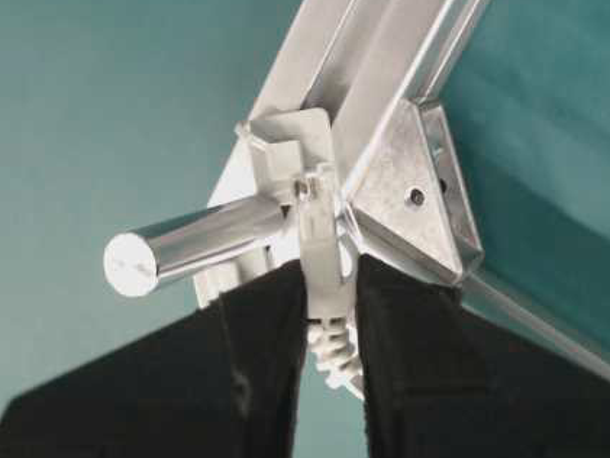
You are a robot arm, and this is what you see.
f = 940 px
- Depth estimate for the spot at pixel (3, 68), please.
1: 28.3 cm
2: 59.9 cm
3: 19.5 cm
4: 41.2 cm
- 1
- From this vantage point, how far off is the spot at pixel (490, 316)?
1: 13.3 cm
2: 20.0 cm
- 2
- I'd like the distance from the camera to the spot at pixel (336, 123).
1: 30.1 cm
2: 20.1 cm
- 2
- Say which is more distant from the camera: the spot at pixel (267, 12) or the grey cylindrical post at (194, 245).
1: the spot at pixel (267, 12)
2: the grey cylindrical post at (194, 245)
- 1
- Which has more distance from the camera: the spot at pixel (49, 415) or the spot at pixel (326, 6)?
1: the spot at pixel (49, 415)
2: the spot at pixel (326, 6)
- 2
- The grey cylindrical post at (194, 245) to the spot at pixel (326, 6), how far?
1: 3.2 cm
2: 6.0 cm
- 2
- What depth does the camera see the spot at pixel (196, 41) at?
1: 37.3 cm
2: 17.1 cm
3: 11.6 cm
4: 25.2 cm
- 4
- If I drew a straight line from the spot at pixel (3, 68) to the spot at pixel (267, 12), how long would it be?
1: 9.0 cm
2: 4.1 cm
3: 19.8 cm
- 1
